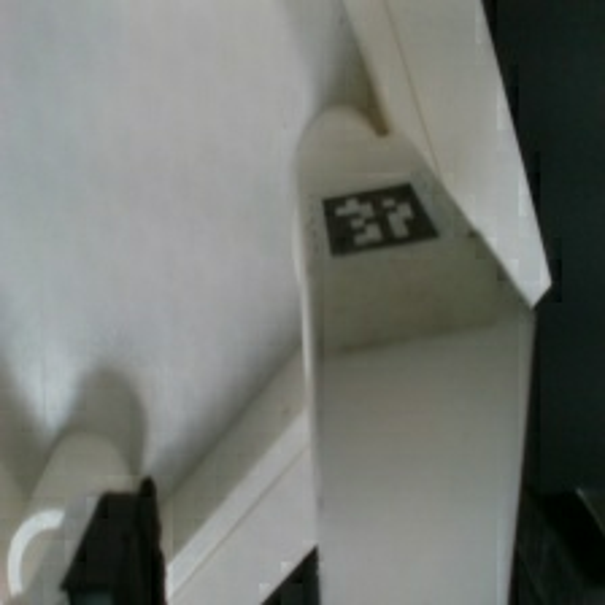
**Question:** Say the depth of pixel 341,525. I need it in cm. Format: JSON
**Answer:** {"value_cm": 6.3}

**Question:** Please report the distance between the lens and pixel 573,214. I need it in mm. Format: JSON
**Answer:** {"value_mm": 158}

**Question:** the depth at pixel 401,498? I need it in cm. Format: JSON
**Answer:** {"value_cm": 6.3}

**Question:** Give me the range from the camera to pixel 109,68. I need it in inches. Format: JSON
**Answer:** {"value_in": 5.2}

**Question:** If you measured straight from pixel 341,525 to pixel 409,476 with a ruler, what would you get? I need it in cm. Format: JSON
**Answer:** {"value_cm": 1.1}

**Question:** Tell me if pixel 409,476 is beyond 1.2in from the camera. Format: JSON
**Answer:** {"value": true}

